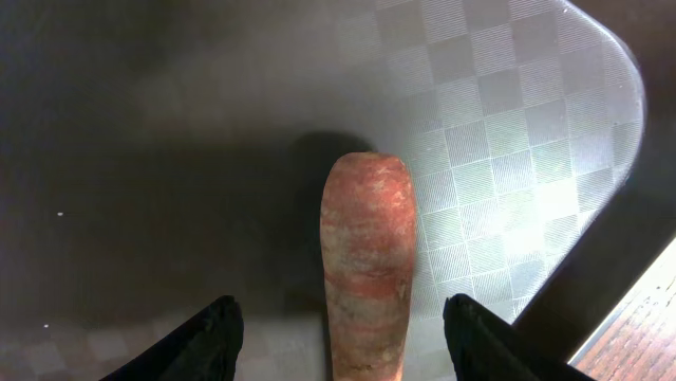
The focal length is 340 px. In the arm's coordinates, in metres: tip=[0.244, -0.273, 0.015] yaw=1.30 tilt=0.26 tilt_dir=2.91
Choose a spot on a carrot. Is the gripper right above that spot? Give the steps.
Carrot: at (368, 254)
Spot straight below the gripper: (337, 312)
Offset right in the image: about 0.007 m
Offset up in the image: about 0.020 m
Image right, in the arm's axes = (cos(yaw), sin(yaw)) = (cos(1.30), sin(1.30)) = (0.267, 0.964)
Image up, in the arm's axes = (-sin(yaw), cos(yaw)) = (-0.964, 0.267)
Move = offset right * image right + offset up * image up = 0.007 * (0.267, 0.964) + 0.020 * (-0.964, 0.267) = (-0.017, 0.012) m
Target = tip + move = (0.244, -0.273) + (-0.017, 0.012) = (0.227, -0.261) m
Distance to move = sqrt((-0.017)^2 + 0.012^2) = 0.021 m
Lined up (within 0.02 m)? 0.021 >= 0.02, so no
